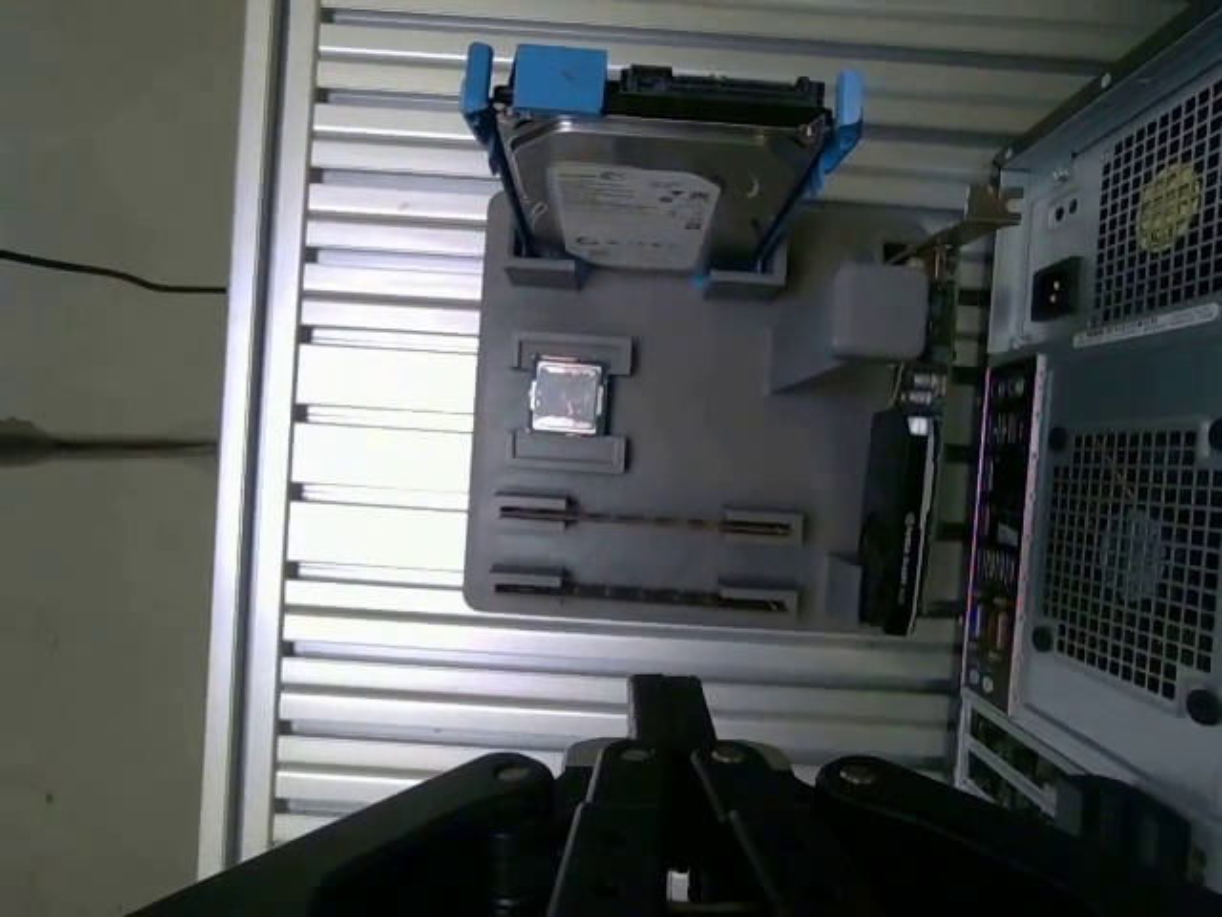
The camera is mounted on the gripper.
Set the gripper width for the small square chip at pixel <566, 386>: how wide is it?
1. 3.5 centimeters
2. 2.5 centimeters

1

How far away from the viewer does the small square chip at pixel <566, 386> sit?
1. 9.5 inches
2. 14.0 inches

2

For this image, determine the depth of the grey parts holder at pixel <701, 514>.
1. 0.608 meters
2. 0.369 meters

2

